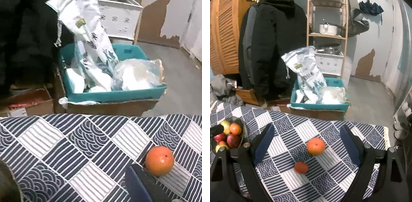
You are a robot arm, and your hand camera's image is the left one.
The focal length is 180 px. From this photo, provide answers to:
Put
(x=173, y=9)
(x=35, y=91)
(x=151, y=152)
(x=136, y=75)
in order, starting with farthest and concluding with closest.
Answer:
(x=173, y=9), (x=35, y=91), (x=136, y=75), (x=151, y=152)

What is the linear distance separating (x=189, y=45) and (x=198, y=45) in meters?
0.114

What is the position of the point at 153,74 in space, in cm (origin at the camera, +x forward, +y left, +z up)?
(62.0, -18.5, 9.3)

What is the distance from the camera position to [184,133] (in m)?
0.472

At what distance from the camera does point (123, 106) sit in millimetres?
623

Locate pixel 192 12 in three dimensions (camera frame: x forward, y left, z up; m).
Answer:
(1.570, -0.997, 0.909)

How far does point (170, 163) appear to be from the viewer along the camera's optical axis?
35.7 cm

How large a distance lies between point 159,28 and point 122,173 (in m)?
1.678

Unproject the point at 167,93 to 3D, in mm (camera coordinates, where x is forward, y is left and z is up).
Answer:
(1251, -479, 56)

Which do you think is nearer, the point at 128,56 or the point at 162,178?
the point at 162,178

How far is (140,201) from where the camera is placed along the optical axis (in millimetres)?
87

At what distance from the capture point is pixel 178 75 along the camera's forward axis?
1.459 m

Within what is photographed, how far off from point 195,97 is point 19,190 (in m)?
1.377

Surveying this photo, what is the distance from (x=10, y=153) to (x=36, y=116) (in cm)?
10.4

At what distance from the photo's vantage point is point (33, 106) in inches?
28.03

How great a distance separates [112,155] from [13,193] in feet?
0.722

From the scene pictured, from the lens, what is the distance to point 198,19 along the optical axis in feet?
5.098

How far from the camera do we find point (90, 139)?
1.298ft

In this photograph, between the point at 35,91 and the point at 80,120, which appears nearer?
the point at 80,120

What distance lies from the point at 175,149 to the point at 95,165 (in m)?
0.224

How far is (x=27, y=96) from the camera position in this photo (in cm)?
77.1

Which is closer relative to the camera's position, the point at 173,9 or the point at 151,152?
the point at 151,152

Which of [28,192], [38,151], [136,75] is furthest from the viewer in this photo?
[136,75]
